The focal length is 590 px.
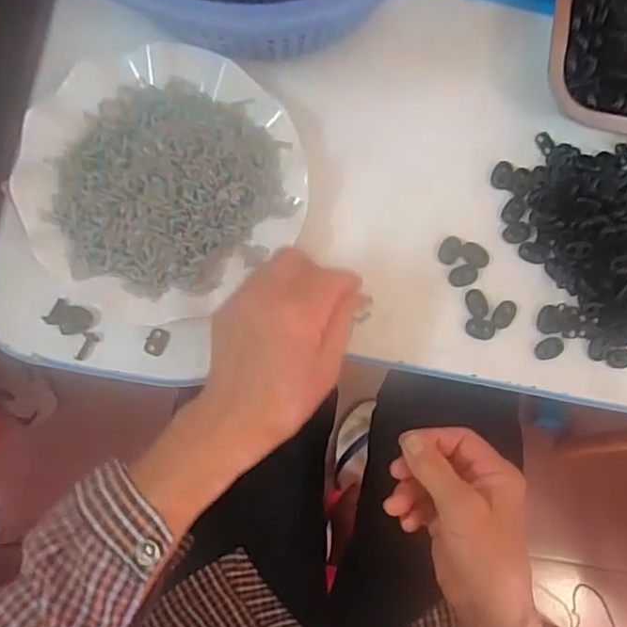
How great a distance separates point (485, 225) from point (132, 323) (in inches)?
10.34

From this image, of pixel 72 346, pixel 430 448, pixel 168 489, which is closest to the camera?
pixel 168 489

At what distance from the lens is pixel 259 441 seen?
13.25 inches

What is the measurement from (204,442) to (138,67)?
0.872 feet

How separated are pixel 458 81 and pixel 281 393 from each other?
29.0 cm

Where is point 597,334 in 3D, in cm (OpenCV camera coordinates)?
(21.5, 1.6, 42.1)

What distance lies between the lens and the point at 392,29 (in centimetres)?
47.4

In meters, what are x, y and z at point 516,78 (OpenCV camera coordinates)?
(0.160, -0.182, 0.459)

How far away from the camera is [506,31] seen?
464mm

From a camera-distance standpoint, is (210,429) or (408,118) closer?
(210,429)

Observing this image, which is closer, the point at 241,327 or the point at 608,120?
the point at 241,327

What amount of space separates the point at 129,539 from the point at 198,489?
0.042m

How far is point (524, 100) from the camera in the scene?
45.7 cm

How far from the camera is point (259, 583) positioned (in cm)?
46.1

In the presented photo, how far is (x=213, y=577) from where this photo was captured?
0.466 metres

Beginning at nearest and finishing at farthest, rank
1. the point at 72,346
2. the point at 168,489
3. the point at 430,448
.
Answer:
1. the point at 168,489
2. the point at 430,448
3. the point at 72,346

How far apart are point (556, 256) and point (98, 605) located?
0.372 m

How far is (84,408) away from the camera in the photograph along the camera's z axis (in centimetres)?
112.9

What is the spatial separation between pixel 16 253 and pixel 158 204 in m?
0.101

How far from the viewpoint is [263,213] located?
42.9 cm

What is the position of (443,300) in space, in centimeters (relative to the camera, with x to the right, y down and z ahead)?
(9.9, -0.9, 43.5)

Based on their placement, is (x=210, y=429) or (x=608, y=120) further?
(x=608, y=120)

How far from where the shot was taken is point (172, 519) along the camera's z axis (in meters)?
0.331
